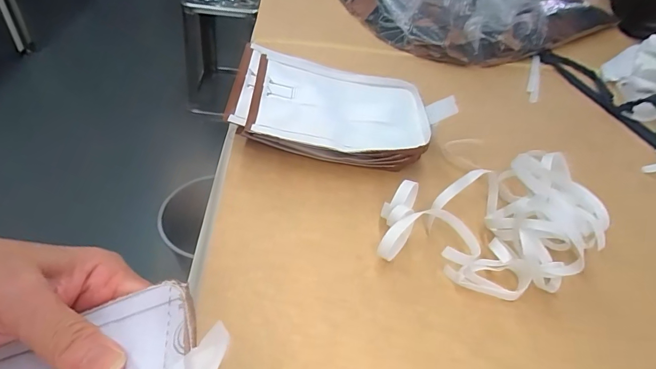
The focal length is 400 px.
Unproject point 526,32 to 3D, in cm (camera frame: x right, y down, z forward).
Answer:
(29.4, -22.5, 59.8)

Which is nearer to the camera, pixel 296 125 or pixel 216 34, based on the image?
pixel 296 125

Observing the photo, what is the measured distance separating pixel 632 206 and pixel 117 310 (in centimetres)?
50.4

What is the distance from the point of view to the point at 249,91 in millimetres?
406

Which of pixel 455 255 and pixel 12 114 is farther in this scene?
pixel 12 114

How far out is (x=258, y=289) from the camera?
11.96 inches

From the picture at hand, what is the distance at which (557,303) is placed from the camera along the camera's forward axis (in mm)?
325

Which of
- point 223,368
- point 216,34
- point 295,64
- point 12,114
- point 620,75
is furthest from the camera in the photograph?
point 12,114

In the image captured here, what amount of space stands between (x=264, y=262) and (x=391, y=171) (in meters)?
0.166

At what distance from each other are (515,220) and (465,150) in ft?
0.412

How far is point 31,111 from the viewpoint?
1939mm

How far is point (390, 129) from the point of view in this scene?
0.408 metres

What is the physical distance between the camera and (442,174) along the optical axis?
1.416ft

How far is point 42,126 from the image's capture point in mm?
1967

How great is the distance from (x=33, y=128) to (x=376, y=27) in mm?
2007

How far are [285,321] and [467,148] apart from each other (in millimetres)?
266

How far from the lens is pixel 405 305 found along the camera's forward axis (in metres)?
0.308

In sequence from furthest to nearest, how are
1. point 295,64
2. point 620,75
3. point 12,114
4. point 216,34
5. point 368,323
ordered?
point 12,114 > point 216,34 > point 620,75 > point 295,64 > point 368,323

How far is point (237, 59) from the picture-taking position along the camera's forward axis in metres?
1.699

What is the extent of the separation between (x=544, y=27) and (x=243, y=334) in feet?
1.999

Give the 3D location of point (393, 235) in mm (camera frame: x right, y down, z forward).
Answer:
(52, 41, 318)

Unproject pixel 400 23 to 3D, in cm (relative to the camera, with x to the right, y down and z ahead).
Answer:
(10.8, -23.8, 59.8)

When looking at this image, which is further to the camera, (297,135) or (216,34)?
(216,34)
